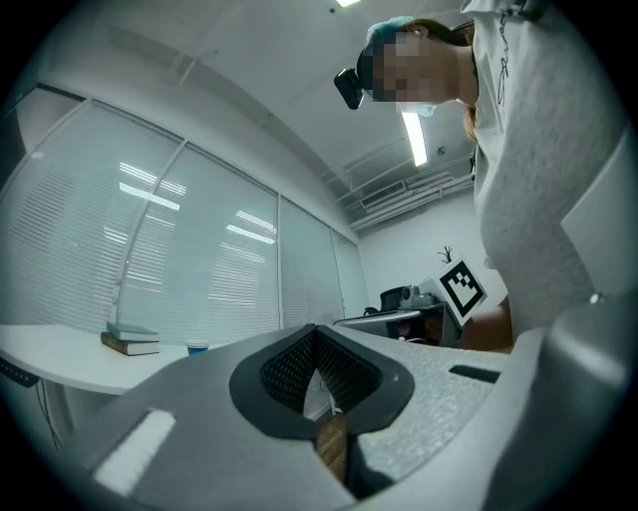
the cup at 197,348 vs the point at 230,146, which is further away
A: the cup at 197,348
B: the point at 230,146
B
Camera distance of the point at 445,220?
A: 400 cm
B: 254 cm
B
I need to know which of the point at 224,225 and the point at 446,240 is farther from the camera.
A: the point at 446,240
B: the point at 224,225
A
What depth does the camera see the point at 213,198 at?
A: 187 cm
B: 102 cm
B
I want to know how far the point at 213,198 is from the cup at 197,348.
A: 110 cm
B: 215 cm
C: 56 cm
A
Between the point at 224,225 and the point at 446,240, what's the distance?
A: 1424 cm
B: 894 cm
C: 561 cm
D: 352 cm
D
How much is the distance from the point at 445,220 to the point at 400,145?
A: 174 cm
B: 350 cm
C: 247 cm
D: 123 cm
A
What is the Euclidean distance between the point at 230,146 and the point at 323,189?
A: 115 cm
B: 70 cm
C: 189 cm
C
